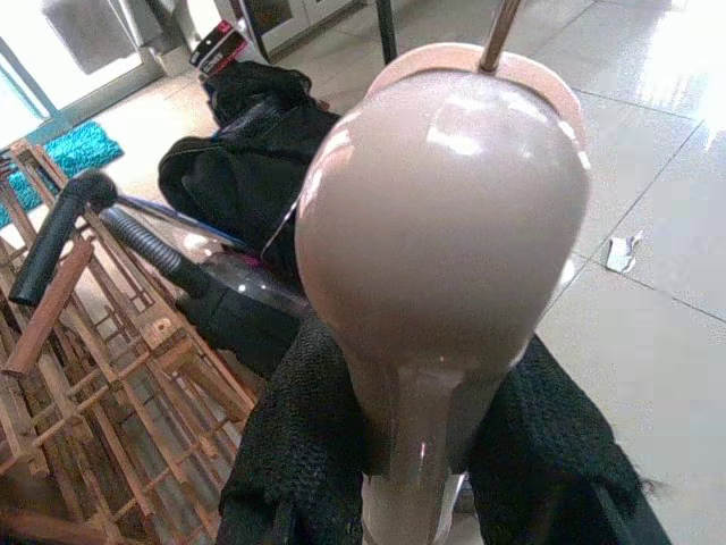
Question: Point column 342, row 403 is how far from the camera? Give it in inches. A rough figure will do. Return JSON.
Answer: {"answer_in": 3}

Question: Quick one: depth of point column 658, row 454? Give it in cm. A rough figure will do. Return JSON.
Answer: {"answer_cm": 66}

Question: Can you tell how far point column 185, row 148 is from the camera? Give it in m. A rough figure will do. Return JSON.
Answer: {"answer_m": 0.78}

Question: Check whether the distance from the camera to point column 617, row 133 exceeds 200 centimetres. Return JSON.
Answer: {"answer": false}

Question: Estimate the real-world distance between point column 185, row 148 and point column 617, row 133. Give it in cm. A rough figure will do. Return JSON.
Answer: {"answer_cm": 96}

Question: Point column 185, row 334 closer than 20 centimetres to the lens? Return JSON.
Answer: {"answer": false}

